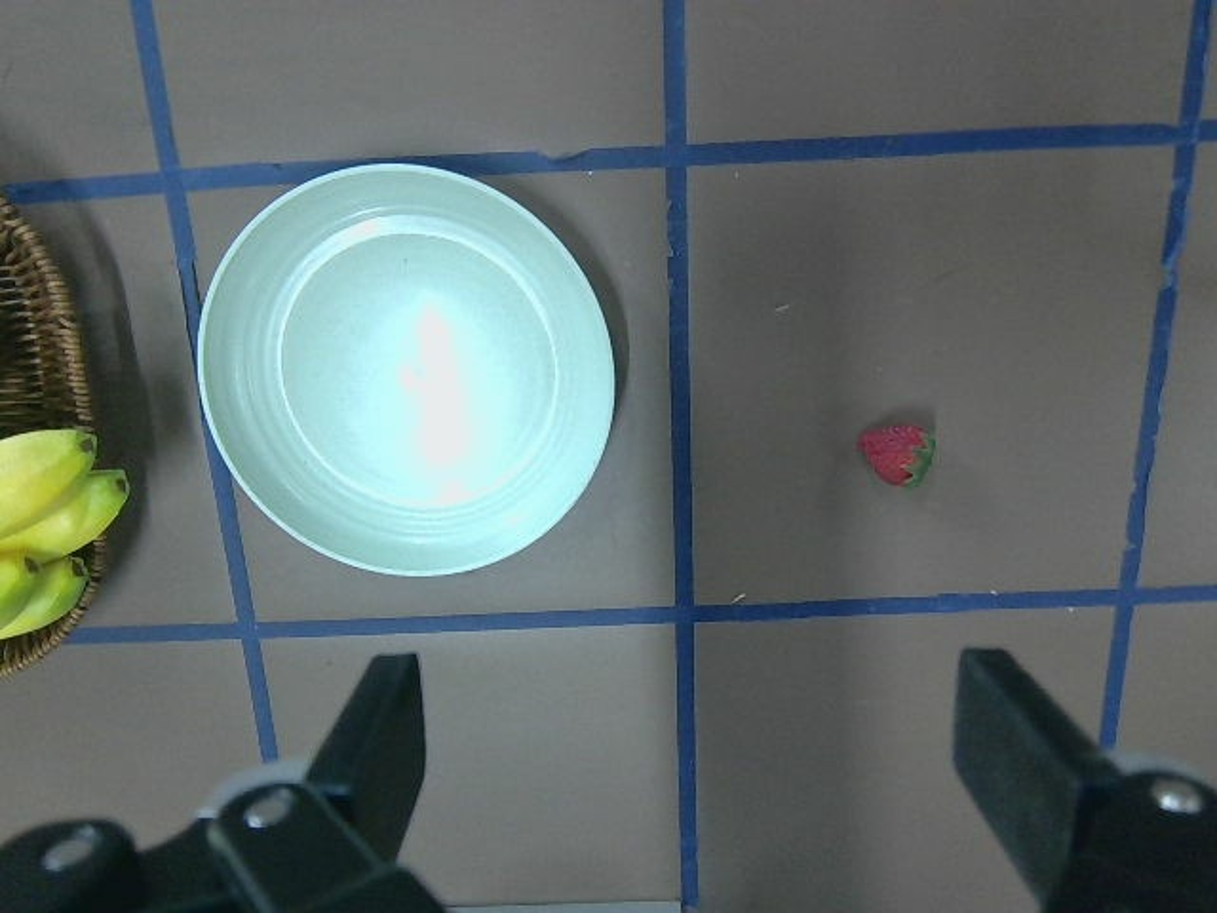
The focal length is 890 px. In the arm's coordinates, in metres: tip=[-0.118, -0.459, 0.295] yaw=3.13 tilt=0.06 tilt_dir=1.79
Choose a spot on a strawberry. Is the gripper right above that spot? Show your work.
Strawberry: pixel (898, 451)
Where the gripper would land: (651, 376)
Offset right in the picture ≈ 0.118 m
Offset up in the picture ≈ -0.035 m
Picture right, in the arm's axes = (cos(yaw), sin(yaw)) = (cos(3.13), sin(3.13)) = (-1.000, 0.012)
Picture up, in the arm's axes = (-sin(yaw), cos(yaw)) = (-0.012, -1.000)
Move = offset right · picture right + offset up · picture up = 0.118 · (-1.000, 0.012) + (-0.035) · (-0.012, -1.000) = (-0.118, 0.036) m
Goal = tip + move = (-0.118, -0.459) + (-0.118, 0.036) = (-0.236, -0.423) m
Distance to move = √((-0.118)² + 0.036²) = 0.123 m
Lined up (within 0.02 m)? 0.123 ≥ 0.02, so no
